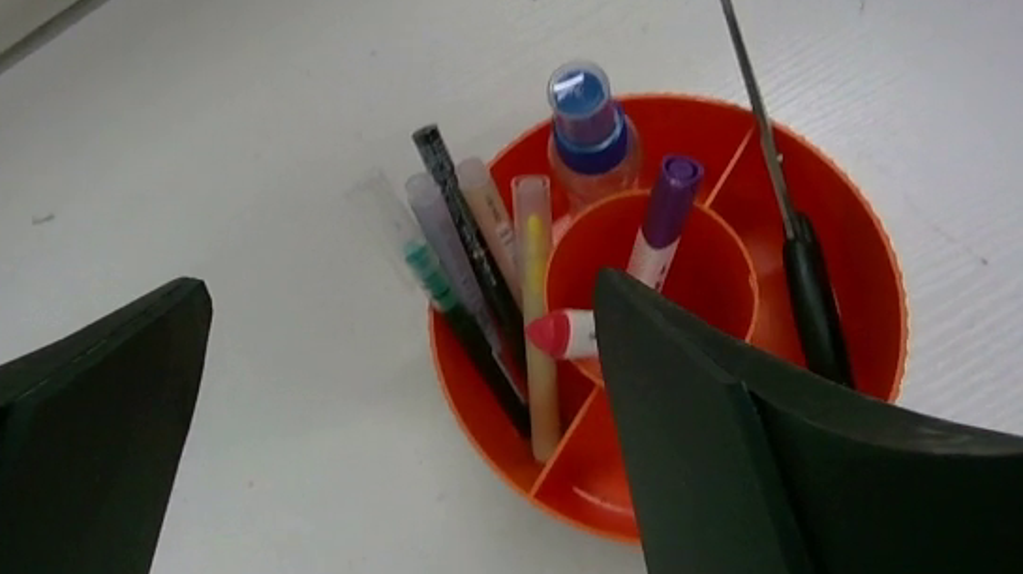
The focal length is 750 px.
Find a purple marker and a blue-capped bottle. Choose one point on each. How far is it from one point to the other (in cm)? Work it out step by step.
Purple marker: pixel (678, 181), depth ≈ 20.6 cm
Blue-capped bottle: pixel (595, 152), depth ≈ 22.0 cm
Gap in the image plane ≈ 2.2 cm
Depth gap = 22.0 − 20.6 = 1.4 cm
Straight-line distance = √(gap in the image plane² + depth gap²) = √(2.2² + 1.4²) = 2.6 cm
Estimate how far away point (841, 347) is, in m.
0.227
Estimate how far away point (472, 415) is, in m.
0.253
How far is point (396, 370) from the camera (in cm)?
35.6
